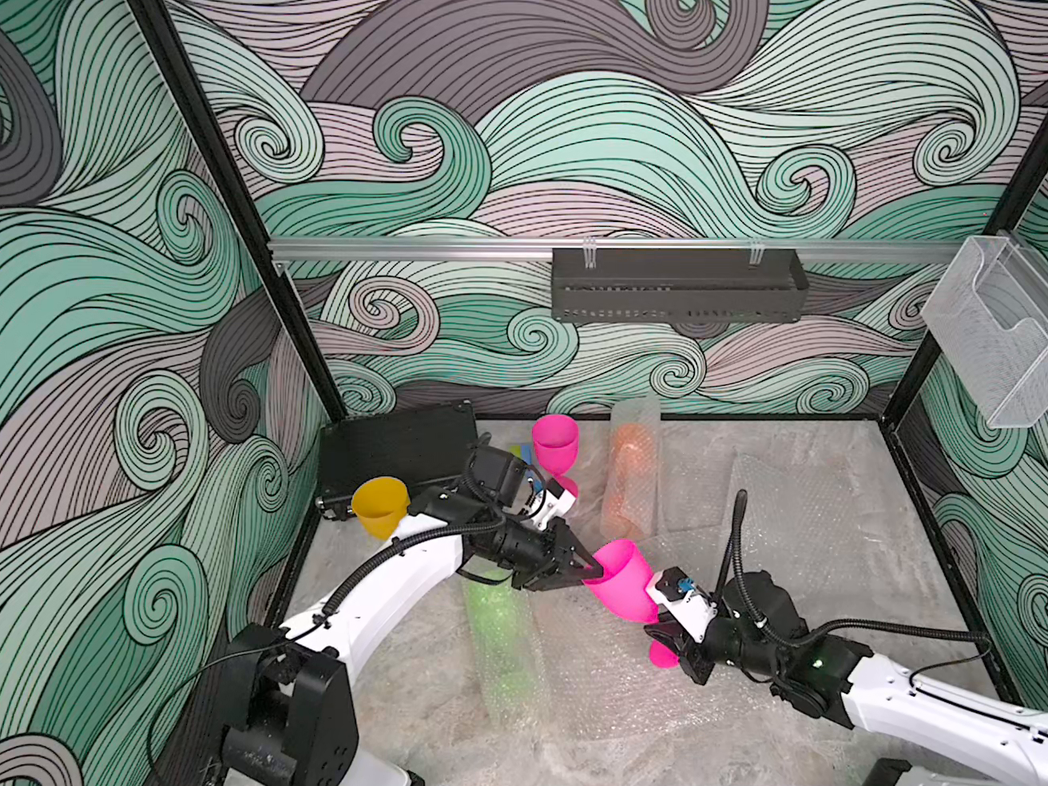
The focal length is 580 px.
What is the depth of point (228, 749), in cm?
44.5
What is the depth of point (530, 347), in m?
1.159
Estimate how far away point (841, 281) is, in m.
1.040
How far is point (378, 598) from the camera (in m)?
0.496
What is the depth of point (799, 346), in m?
1.144
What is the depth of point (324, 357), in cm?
116.2
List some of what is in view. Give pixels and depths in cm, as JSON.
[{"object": "black case box", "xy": [434, 445], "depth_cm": 120.4}]
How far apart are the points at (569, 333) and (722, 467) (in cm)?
39.9
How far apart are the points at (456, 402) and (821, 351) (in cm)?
74.5
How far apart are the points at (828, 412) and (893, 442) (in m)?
0.149
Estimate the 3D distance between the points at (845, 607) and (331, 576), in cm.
86.5
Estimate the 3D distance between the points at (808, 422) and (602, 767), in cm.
80.6
